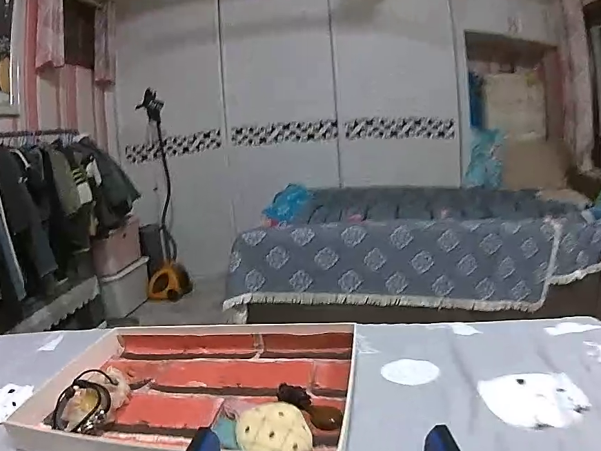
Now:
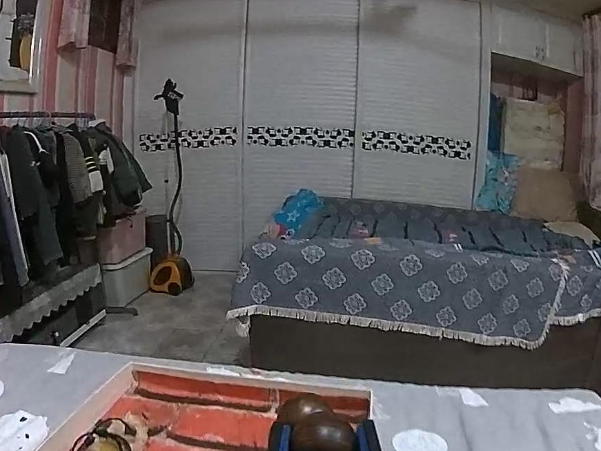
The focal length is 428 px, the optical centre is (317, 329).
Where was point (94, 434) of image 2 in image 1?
[75, 386]
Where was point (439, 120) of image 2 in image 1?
[419, 103]
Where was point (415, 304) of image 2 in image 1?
[410, 277]
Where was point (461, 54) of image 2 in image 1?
[434, 35]
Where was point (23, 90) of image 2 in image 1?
[5, 112]
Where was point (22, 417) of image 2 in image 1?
[10, 389]
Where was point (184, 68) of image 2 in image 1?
[163, 77]
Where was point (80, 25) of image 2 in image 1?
[56, 45]
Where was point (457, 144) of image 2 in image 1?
[440, 124]
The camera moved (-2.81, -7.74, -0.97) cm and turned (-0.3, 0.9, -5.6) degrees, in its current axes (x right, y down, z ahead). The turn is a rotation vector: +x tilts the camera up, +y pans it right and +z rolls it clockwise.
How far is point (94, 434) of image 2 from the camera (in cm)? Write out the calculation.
Match in image 1: (75, 386)
Lens distortion: too large to triangulate
Depth by eye ≈ 39.5 cm
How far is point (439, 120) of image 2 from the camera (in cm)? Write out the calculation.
Match in image 1: (419, 103)
Lens distortion: too large to triangulate
Depth by eye ≈ 308.1 cm
